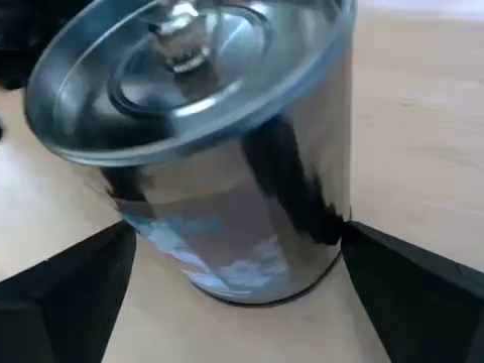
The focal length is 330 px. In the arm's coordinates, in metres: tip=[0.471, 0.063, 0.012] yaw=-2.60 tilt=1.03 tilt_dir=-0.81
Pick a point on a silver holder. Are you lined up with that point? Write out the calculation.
Silver holder: pixel (204, 160)
Where the gripper would land if lowered straight down: (243, 235)
Gap right in the image ≈ 0.008 m (measured in the arm's xy plane; from this camera angle, the point appears left of the landing spot)
Gap up in the image ≈ -0.014 m (measured in the arm's xy plane; from this camera angle, the point appears above the landing spot)
Image right, in the arm's axes = (cos(yaw), sin(yaw)) = (cos(-2.60), sin(-2.60)) = (-0.857, -0.516)
Image up, in the arm's axes = (-sin(yaw), cos(yaw)) = (0.516, -0.857)
Move = gap right × image right + gap up × image up = 0.008 × (-0.857, -0.516) + (-0.014) × (0.516, -0.857) = (-0.014, 0.008) m
Goal = tip + move = (0.471, 0.063) + (-0.014, 0.008) = (0.457, 0.071) m
Length of the move = √((-0.014)² + 0.008²) = 0.016 m
Lined up (within 0.02 m)? 0.016 < 0.02, so yes
